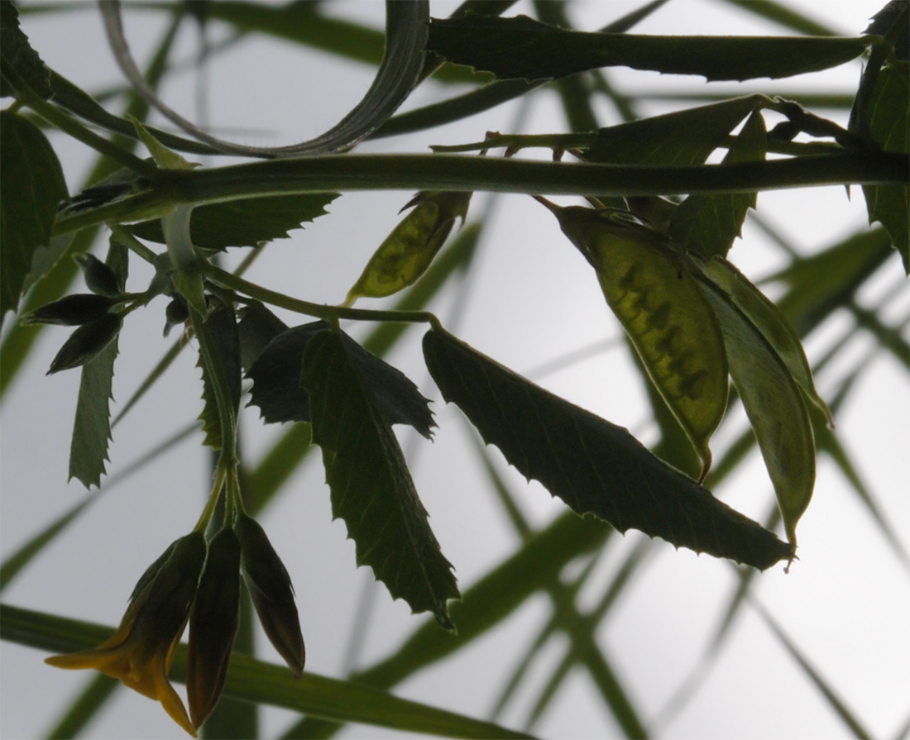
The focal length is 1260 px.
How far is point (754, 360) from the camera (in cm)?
5.3
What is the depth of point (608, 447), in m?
0.056
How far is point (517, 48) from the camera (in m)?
0.053
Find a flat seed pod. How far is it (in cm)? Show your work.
Pixel: (769, 404)
Opposite edges: (728, 274), (793, 544)
Size in pixels = √((793 − 728)² + (544 − 274)²) = 278 px
True size ≈ 1.2 cm
Distance from the camera = focal length × true size ÷ size in pixels = 1260 × 1.2 ÷ 278 = 5.4 cm
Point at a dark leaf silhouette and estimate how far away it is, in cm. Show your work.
Pixel: (592, 460)
Opposite edges: (426, 359), (773, 564)
Size in pixels = √((773 − 426)² + (564 − 359)²) = 403 px
True size ≈ 1.8 cm
Distance from the camera = focal length × true size ÷ size in pixels = 1260 × 1.8 ÷ 403 = 5.6 cm
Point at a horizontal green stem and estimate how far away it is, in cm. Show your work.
Pixel: (311, 307)
Opposite edges: (206, 275), (440, 328)
Size in pixels = √((440 − 206)² + (328 − 275)²) = 240 px
True size ≈ 1.1 cm
Distance from the camera = focal length × true size ÷ size in pixels = 1260 × 1.1 ÷ 240 = 5.8 cm
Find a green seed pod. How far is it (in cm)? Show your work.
Pixel: (658, 316)
Opposite edges: (590, 209), (710, 465)
Size in pixels = √((710 − 590)² + (465 − 209)²) = 283 px
True size ≈ 1.2 cm
Distance from the camera = focal length × true size ÷ size in pixels = 1260 × 1.2 ÷ 283 = 5.3 cm
